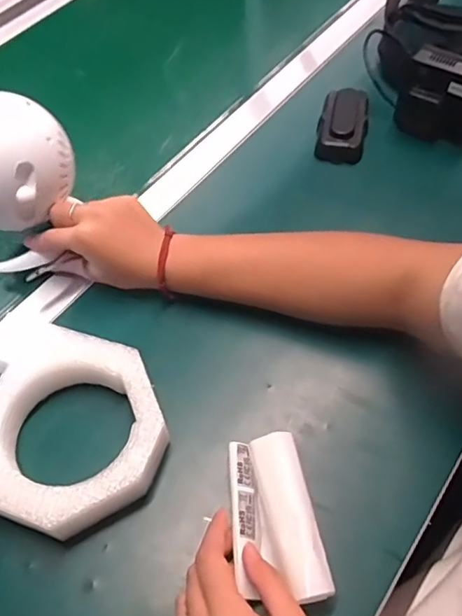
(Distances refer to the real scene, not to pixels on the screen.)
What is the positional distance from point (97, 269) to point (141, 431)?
0.17 metres

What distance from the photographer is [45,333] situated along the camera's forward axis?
1.346 ft

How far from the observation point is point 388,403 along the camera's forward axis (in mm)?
406

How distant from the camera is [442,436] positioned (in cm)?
38.9

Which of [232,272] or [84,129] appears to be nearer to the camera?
[232,272]

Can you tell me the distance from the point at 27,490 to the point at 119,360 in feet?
0.38

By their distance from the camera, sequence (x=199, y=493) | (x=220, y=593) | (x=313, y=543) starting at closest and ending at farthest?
(x=220, y=593), (x=313, y=543), (x=199, y=493)

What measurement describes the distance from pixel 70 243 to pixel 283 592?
0.32 m

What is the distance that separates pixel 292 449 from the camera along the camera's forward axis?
1.183 ft

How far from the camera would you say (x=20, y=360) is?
0.40 m

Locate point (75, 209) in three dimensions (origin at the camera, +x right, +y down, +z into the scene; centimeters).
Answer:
(-13.8, -8.6, 45.4)

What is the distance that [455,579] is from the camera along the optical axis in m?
0.37

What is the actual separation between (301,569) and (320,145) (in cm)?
42.6

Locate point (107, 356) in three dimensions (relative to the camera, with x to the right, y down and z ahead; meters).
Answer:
(-0.097, 0.039, 0.397)

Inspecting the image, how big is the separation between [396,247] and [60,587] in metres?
0.35

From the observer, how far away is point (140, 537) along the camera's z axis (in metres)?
0.36

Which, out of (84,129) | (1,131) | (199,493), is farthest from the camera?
(84,129)

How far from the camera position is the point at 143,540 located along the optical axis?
35.6 centimetres

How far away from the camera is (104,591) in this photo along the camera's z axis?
13.13 inches

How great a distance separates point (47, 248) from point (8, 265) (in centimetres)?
4.9

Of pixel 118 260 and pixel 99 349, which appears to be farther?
pixel 118 260

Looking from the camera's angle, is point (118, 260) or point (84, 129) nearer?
point (118, 260)

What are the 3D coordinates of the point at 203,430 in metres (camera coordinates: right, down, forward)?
(-0.022, 0.098, 0.403)
